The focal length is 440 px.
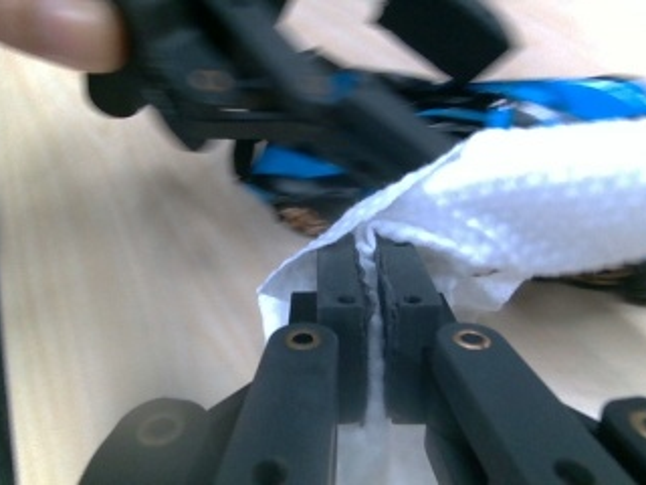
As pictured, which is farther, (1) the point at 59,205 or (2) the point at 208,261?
(1) the point at 59,205

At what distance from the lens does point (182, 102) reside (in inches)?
3.26

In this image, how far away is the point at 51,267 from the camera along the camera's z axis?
0.647 feet

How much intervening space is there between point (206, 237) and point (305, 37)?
0.134 meters

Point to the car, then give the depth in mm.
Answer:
(564, 95), 141 mm

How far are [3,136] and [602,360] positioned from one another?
0.333m

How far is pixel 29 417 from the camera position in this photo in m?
0.158

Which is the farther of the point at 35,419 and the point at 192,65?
the point at 35,419

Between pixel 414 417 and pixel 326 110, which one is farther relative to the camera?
pixel 326 110

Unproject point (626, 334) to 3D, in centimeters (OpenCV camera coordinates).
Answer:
(8.5, 2.6, 12.1)

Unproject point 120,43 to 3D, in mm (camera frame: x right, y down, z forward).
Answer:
(-41, -40, 89)

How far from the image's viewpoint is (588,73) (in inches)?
6.92

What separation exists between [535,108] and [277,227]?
0.329 ft

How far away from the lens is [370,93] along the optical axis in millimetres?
99

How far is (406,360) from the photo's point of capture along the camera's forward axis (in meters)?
0.067

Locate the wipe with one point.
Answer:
[564,203]

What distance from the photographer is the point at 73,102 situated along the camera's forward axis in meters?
0.274

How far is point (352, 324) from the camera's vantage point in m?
0.065

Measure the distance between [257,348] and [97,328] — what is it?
7.0 centimetres
